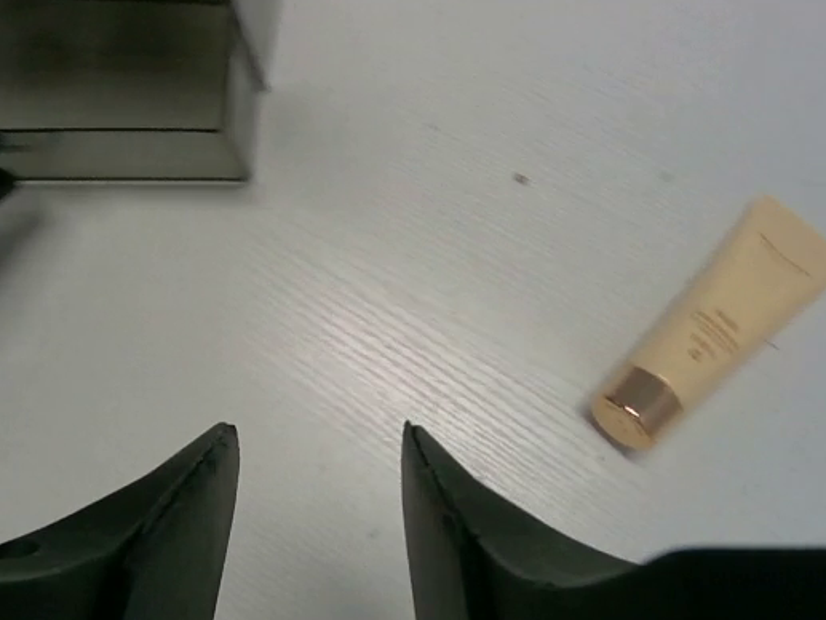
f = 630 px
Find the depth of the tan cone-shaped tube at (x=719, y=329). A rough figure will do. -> Roughly 27 centimetres from the viewpoint.
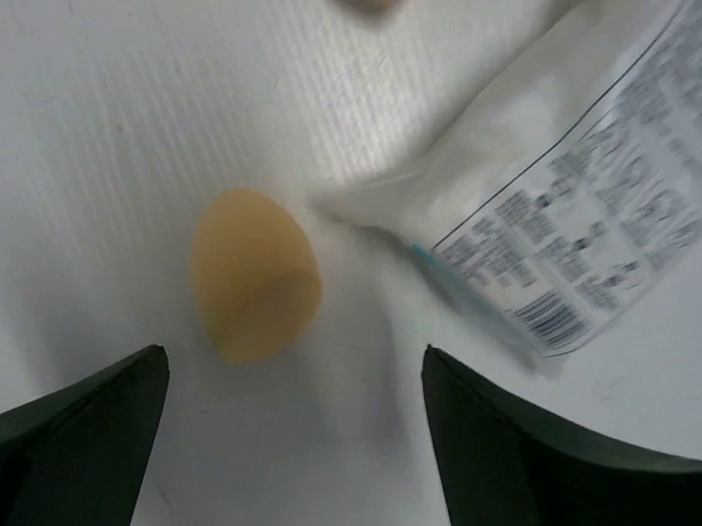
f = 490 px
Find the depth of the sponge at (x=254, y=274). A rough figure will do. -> Roughly 17 centimetres from the viewpoint.
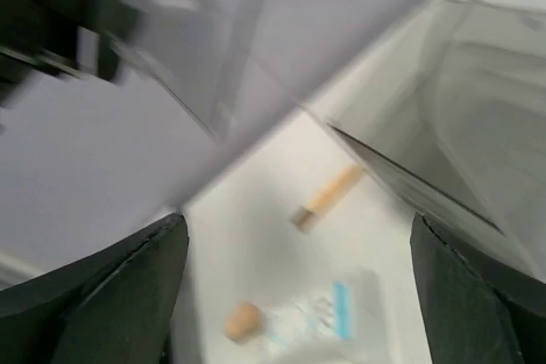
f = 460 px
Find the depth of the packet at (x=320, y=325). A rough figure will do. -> Roughly 49 centimetres from the viewpoint.
